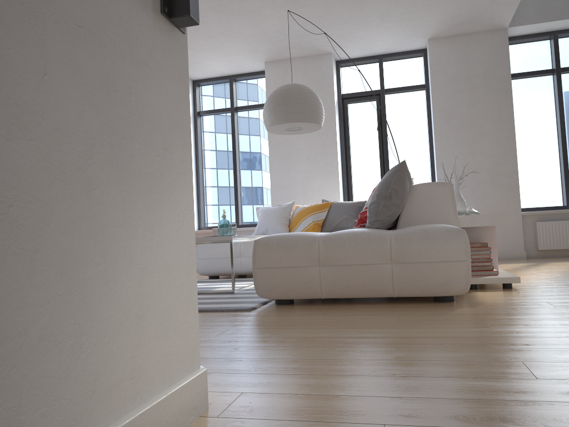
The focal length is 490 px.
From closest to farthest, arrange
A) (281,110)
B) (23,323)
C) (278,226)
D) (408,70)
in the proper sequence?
(23,323), (281,110), (278,226), (408,70)

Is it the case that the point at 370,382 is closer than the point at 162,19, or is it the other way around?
the point at 162,19

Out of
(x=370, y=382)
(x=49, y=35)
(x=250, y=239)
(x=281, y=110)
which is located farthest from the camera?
(x=281, y=110)

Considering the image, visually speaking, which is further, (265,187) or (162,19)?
(265,187)

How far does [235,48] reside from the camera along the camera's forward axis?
261 inches

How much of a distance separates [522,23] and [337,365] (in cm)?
636

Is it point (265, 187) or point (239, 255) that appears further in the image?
point (265, 187)

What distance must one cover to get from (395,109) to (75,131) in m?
6.82

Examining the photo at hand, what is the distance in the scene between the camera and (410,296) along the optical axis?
2753 millimetres

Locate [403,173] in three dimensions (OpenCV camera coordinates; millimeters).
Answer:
(740, -251, 3074)

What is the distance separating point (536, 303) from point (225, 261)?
335 cm

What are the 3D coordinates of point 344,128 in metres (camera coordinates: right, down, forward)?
(0.90, -1.27, 7.33)

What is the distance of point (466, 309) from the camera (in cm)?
247

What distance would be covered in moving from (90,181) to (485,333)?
63.4 inches

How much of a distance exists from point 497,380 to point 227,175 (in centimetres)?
673

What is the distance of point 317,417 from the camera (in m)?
1.09

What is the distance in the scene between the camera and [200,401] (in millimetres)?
1143

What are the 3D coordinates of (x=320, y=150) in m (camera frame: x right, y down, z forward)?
(0.51, -0.88, 6.96)

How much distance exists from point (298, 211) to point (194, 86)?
3.25 meters

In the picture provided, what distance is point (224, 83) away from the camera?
7.86 m

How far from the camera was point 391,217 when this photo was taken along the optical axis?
10.4 feet

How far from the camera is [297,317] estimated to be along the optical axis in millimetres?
2487

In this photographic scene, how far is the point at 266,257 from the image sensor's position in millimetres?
2937
